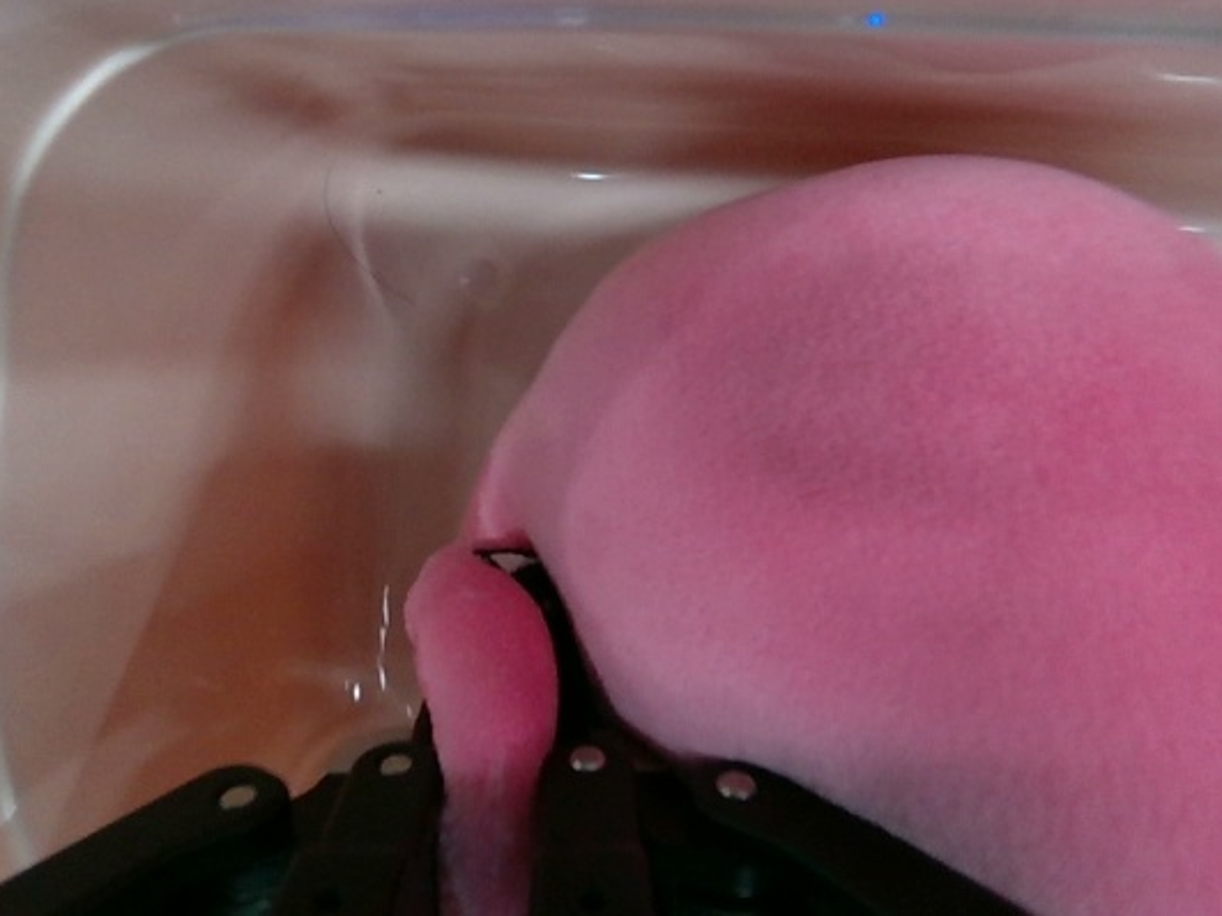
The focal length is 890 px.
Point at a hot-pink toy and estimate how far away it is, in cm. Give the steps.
Position in the image: (900, 479)
Opposite edges: (854, 169), (854, 811)
Span in the image = 811 - 169 = 642 px
Real span ≈ 9.4 cm
Depth = focal length * real span / span in the image = 890 * 9.4 / 642 = 13.0 cm
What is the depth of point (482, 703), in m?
0.112
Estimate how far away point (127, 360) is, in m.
0.183
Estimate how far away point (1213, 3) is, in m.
0.157
